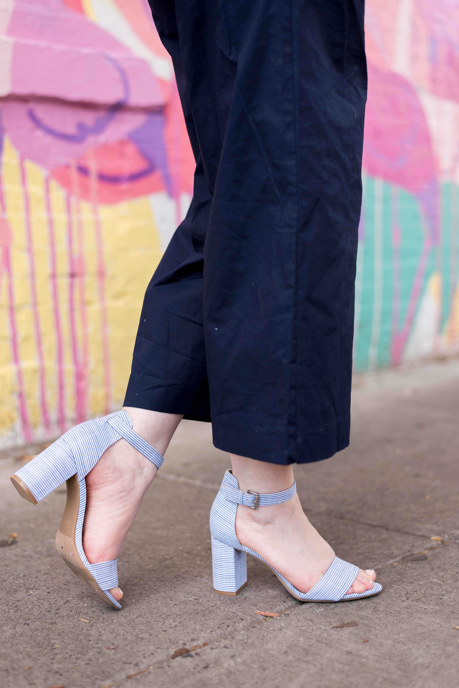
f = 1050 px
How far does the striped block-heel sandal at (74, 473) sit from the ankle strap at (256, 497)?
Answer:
0.23 m
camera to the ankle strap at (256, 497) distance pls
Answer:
1.33 m
